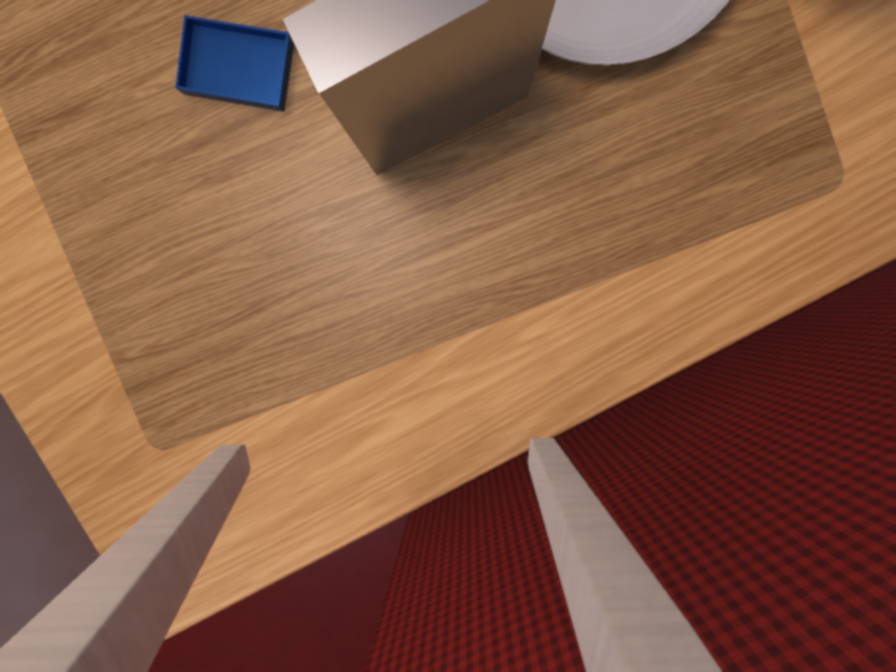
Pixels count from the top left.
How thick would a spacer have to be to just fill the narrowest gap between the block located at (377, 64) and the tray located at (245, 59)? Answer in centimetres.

6

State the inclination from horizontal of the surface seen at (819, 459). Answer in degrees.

90

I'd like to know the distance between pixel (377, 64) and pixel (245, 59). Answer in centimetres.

19

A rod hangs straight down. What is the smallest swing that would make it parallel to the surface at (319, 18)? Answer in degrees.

90

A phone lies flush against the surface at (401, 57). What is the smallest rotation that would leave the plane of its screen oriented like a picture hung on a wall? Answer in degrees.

0

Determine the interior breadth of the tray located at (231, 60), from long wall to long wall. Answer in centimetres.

5

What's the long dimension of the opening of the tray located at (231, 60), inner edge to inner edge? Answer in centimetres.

7

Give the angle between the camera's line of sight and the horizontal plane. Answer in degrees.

85

